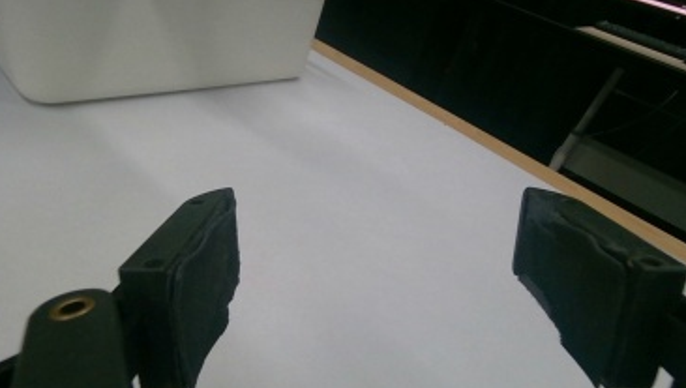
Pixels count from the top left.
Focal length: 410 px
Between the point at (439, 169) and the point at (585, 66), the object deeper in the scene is the point at (585, 66).
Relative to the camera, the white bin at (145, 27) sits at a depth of 0.295 metres.
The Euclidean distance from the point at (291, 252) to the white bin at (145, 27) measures 0.202 metres.
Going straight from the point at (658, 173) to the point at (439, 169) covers 1.532 metres.
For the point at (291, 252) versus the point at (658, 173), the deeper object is the point at (658, 173).
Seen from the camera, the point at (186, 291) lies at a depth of 0.067 metres.
